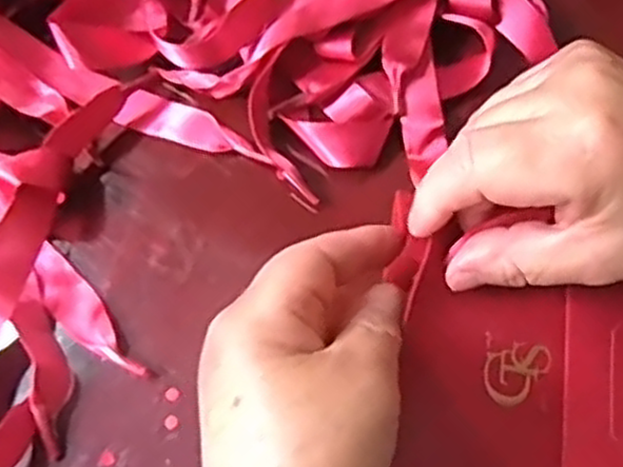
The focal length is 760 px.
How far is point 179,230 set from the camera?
1.184ft

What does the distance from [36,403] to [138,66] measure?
166 millimetres

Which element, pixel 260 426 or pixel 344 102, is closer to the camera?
pixel 260 426

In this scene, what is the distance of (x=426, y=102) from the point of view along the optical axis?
14.25 inches

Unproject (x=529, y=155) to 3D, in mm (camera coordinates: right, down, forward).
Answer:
(66, -24, 225)

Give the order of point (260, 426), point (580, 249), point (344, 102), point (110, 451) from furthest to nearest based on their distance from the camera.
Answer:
1. point (344, 102)
2. point (110, 451)
3. point (580, 249)
4. point (260, 426)

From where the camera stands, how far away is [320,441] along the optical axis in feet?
0.683

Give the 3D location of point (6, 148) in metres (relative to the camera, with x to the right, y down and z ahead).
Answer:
(-0.136, -0.037, 0.385)

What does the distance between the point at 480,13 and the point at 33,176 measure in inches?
8.45

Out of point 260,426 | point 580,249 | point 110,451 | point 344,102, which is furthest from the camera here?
point 344,102

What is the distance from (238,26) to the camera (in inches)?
14.81

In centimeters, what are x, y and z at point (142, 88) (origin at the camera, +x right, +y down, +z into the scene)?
(-7.7, -6.8, 39.0)

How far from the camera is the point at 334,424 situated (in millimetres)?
211

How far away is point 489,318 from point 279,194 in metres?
0.125

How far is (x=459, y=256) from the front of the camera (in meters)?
0.263

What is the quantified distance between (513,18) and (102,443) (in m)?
0.268

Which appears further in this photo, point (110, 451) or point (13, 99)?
point (13, 99)

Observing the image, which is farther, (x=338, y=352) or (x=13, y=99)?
(x=13, y=99)

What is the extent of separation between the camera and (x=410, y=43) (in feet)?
1.205

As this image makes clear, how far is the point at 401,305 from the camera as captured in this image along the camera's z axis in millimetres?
266

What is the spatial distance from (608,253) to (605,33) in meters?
0.232

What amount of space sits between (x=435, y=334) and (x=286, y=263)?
61 millimetres

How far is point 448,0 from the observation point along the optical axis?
1.223 feet
